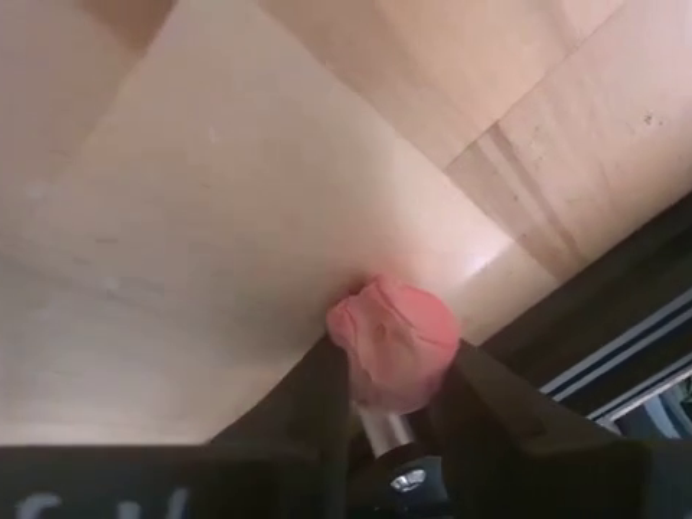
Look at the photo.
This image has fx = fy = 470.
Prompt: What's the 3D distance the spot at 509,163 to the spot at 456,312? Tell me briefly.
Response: The straight-line distance between the spot at 509,163 and the spot at 456,312 is 47 mm.

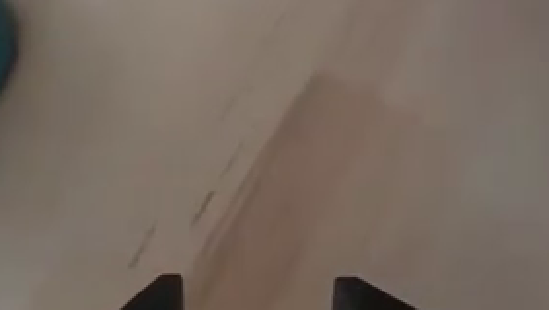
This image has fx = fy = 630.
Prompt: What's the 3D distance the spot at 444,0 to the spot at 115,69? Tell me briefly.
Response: The straight-line distance between the spot at 444,0 and the spot at 115,69 is 93 mm.

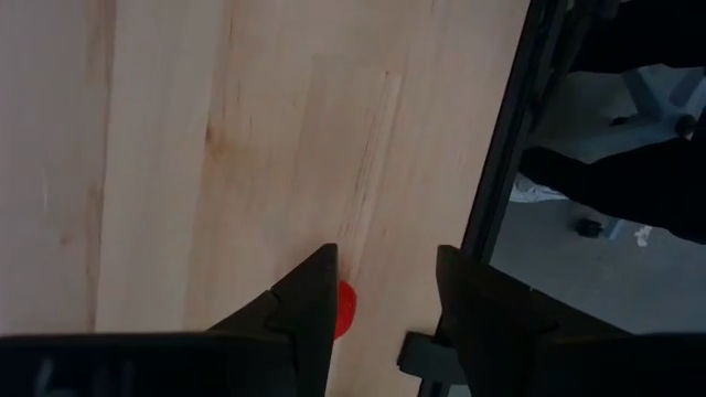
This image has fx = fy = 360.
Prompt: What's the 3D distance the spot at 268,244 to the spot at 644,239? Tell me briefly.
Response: The straight-line distance between the spot at 268,244 and the spot at 644,239 is 1260 mm.

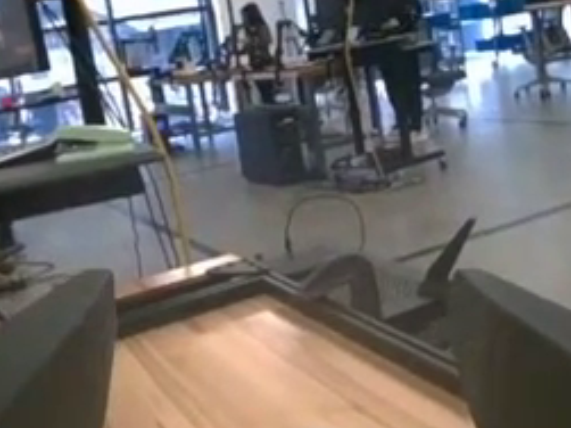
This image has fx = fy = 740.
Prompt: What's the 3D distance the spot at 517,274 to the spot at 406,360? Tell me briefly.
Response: The straight-line distance between the spot at 517,274 and the spot at 406,360 is 2567 mm.

